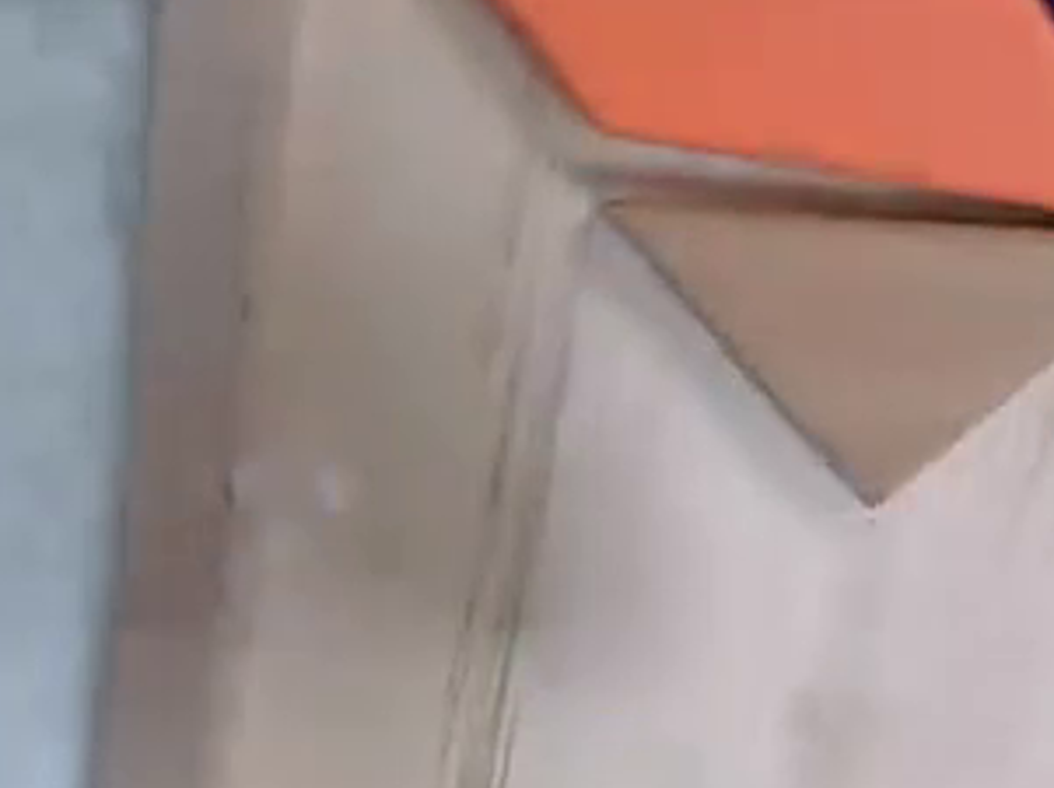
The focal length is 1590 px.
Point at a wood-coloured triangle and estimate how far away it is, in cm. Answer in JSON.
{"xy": [891, 334], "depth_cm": 14.7}
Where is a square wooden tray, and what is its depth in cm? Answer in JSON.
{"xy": [484, 562], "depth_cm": 15.7}
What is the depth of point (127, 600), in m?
0.15
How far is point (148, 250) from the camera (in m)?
0.15
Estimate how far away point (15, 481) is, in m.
0.16
